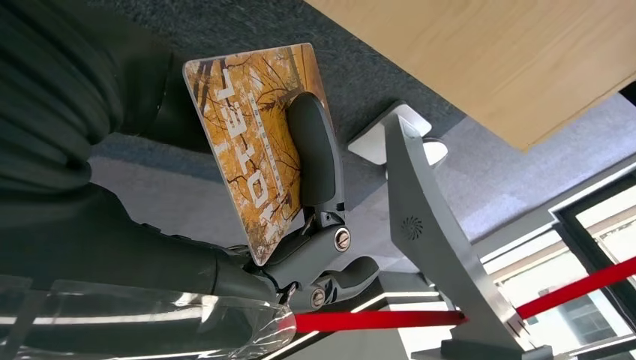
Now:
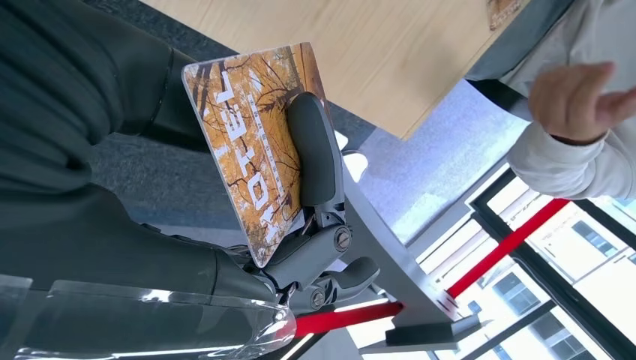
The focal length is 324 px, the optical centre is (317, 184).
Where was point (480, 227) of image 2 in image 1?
[559, 239]
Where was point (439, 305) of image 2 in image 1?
[508, 327]
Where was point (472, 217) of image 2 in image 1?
[554, 228]
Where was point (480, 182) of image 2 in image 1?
[573, 191]
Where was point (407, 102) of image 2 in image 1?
[543, 112]
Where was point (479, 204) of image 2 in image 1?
[566, 214]
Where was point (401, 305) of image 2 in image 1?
[463, 316]
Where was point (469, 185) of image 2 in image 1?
[558, 192]
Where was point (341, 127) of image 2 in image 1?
[427, 112]
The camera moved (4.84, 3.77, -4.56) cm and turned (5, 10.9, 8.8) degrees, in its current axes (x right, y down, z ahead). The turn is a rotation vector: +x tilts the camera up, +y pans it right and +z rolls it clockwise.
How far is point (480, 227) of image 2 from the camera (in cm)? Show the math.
In image 1: (559, 239)
Lens distortion: small
With the camera's turn undone = (559, 239) rotated by (-5, -10.9, -8.8) degrees = (483, 231)
Shift in y = 231 − 227 = 4 px, too small to triangulate
Depth by eye ≈ 370.4 cm
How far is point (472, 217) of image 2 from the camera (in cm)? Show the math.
In image 1: (554, 228)
Lens distortion: small
With the camera's turn undone = (554, 228) rotated by (-5, -10.9, -8.8) degrees = (477, 222)
Shift in x = 477 − 472 = 5 px, too small to triangulate
Depth by eye ≈ 364.8 cm
